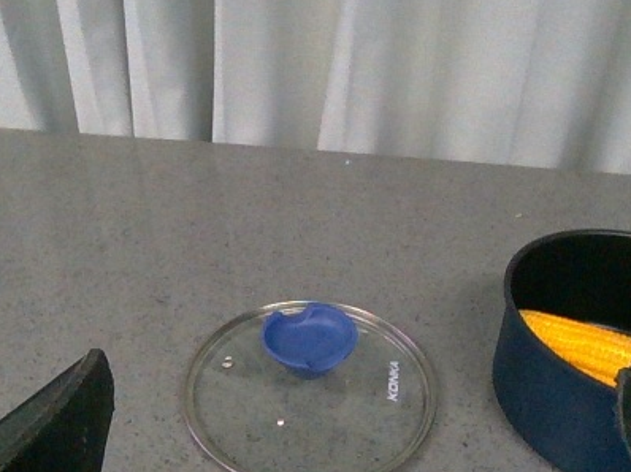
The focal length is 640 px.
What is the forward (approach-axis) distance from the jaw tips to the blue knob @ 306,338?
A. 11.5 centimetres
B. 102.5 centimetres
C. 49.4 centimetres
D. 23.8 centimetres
D. 23.8 centimetres
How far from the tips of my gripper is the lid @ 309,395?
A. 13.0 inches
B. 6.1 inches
A. 13.0 inches
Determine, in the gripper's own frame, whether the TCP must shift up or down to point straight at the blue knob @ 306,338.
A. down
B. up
A. down
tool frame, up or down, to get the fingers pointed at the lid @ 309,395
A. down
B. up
A. down
